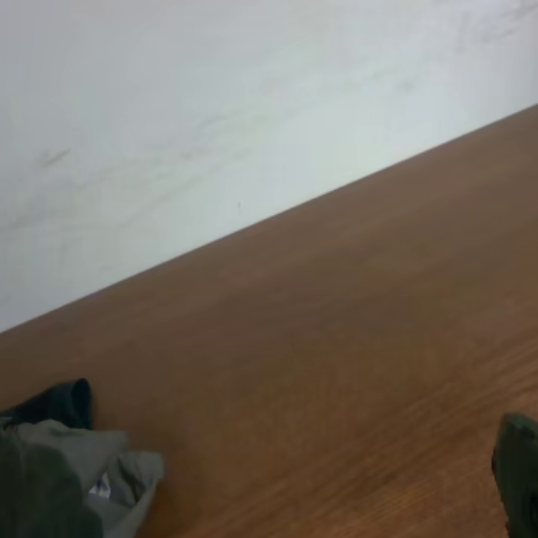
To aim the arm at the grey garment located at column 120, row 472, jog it 9.0 cm left and 17.7 cm down.
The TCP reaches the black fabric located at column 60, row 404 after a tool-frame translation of 16.7 cm left, 20.3 cm down and 23.8 cm forward.
